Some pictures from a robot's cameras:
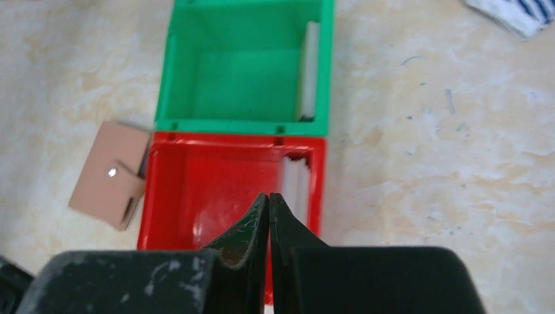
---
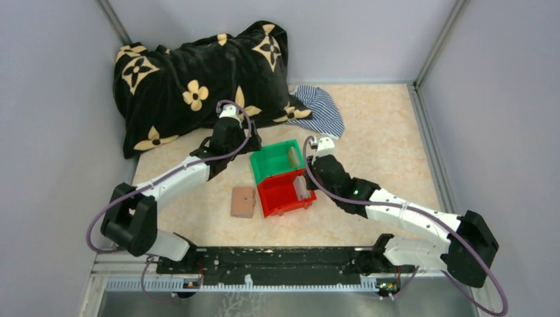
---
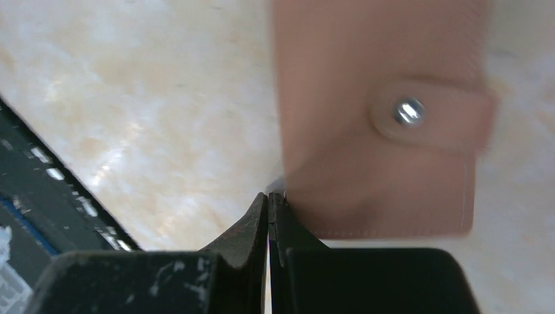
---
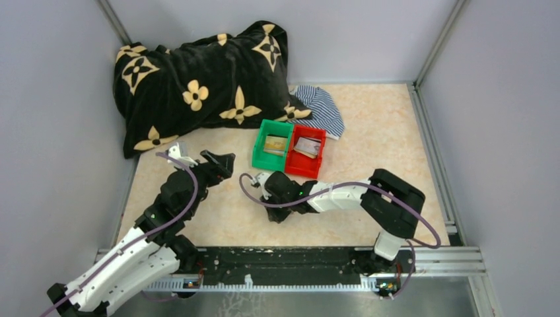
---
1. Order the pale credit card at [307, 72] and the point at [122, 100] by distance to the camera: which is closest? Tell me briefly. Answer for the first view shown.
The pale credit card at [307, 72] is nearer.
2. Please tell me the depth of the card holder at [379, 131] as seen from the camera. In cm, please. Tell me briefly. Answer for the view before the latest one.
About 12.4 centimetres.
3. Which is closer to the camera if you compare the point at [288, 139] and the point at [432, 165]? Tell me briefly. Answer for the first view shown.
The point at [288, 139] sits closer.
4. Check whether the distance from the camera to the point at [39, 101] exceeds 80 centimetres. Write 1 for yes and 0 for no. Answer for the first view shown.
0
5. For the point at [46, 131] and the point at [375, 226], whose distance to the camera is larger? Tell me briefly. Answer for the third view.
The farther one is the point at [46, 131].
